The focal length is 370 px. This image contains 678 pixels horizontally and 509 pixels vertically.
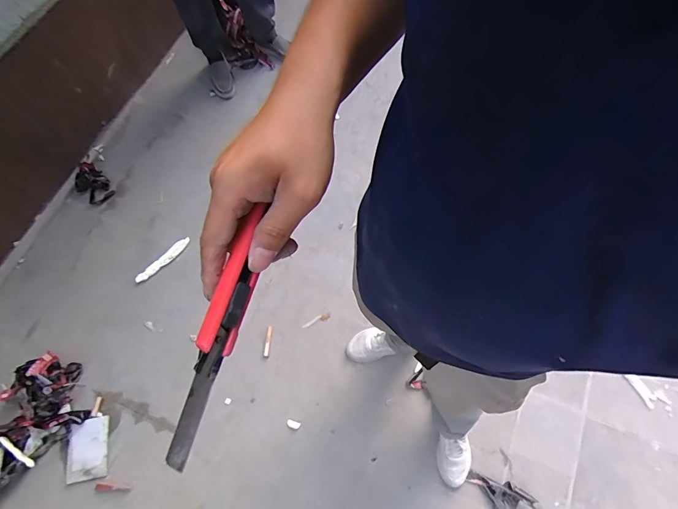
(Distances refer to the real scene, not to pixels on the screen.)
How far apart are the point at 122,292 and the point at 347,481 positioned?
1078 millimetres

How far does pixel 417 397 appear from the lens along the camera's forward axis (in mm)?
1279

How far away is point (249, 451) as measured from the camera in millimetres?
1217

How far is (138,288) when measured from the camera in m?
1.471

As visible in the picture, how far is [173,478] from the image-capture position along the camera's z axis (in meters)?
1.204

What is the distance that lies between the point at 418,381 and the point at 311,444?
41.8cm

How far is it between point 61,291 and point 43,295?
6.2 centimetres

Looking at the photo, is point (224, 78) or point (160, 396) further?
point (224, 78)

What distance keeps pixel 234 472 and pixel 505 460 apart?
86.9cm

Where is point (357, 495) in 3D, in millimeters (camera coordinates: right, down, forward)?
(59, 760, 1174)

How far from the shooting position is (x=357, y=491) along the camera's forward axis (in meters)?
1.179

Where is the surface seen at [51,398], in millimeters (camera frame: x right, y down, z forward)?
(-965, 482, 1247)

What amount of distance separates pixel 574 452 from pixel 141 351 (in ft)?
5.037

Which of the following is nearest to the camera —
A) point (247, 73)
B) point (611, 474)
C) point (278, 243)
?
point (278, 243)

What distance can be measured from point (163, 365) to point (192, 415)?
4.304ft

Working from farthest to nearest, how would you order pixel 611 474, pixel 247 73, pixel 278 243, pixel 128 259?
pixel 247 73 > pixel 128 259 > pixel 611 474 > pixel 278 243

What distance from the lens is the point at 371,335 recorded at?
131.2 centimetres

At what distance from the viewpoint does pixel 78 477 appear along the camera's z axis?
1235mm

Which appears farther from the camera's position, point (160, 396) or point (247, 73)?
point (247, 73)

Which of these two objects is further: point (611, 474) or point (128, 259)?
point (128, 259)

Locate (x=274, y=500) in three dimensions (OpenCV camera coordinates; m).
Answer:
(-0.202, 0.768, 1.162)

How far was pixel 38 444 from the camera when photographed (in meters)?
1.245

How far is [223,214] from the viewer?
244 millimetres
